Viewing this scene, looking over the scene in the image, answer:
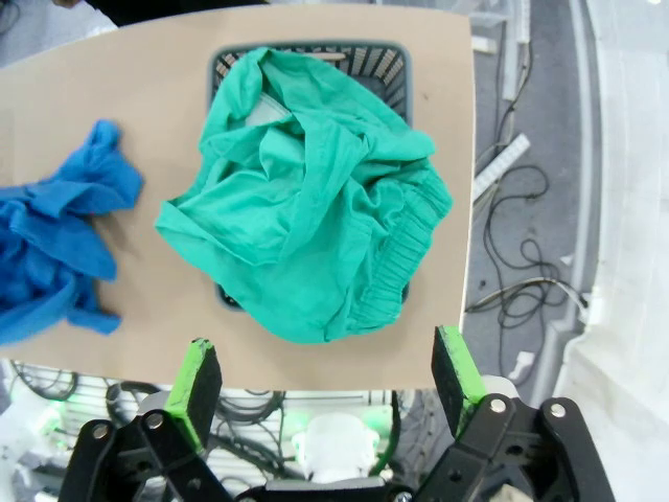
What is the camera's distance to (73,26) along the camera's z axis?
3.820ft

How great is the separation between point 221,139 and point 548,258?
1544mm

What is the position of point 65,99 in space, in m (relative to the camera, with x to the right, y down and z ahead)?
(-0.441, -0.264, 0.473)

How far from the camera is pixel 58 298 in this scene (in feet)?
1.409

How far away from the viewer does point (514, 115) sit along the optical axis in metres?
1.357

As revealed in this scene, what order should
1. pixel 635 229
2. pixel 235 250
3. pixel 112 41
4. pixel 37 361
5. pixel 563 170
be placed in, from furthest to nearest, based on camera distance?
pixel 563 170
pixel 635 229
pixel 37 361
pixel 112 41
pixel 235 250

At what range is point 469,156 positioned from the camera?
511 millimetres

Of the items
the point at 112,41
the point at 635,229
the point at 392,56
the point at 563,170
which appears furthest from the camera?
the point at 563,170

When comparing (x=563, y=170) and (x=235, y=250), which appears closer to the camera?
(x=235, y=250)

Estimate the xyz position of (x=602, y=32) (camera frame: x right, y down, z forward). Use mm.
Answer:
(1179, -1001, 1146)

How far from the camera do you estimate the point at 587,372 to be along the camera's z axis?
4.266ft

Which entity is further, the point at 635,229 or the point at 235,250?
the point at 635,229

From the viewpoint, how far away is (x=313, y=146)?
24.9cm

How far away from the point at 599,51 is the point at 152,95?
1.752 meters

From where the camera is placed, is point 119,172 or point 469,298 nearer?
point 119,172

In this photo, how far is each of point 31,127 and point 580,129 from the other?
1865 millimetres

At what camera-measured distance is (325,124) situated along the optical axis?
0.263m

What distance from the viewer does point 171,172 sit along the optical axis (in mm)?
510

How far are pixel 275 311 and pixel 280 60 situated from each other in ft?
0.848

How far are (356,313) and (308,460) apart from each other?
1.460 ft

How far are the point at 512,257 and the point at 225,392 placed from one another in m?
1.266

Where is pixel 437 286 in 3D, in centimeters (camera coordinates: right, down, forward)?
(15.4, 3.8, 55.6)

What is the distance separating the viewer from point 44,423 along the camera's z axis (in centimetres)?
70.2
